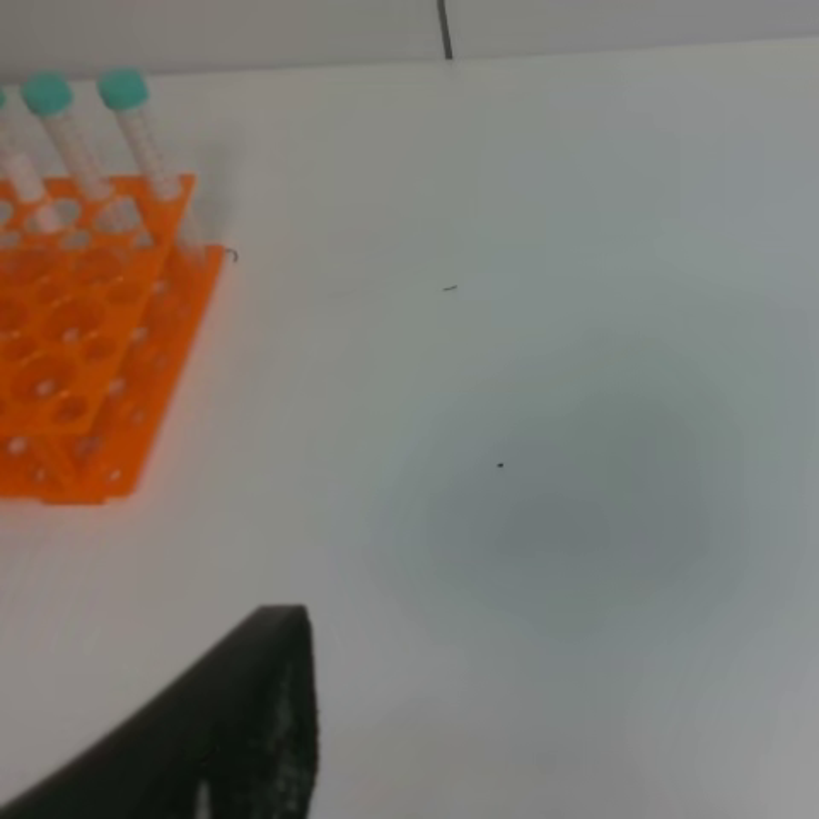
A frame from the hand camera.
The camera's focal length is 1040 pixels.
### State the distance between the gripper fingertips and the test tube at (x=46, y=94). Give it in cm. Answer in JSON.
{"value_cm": 44.6}

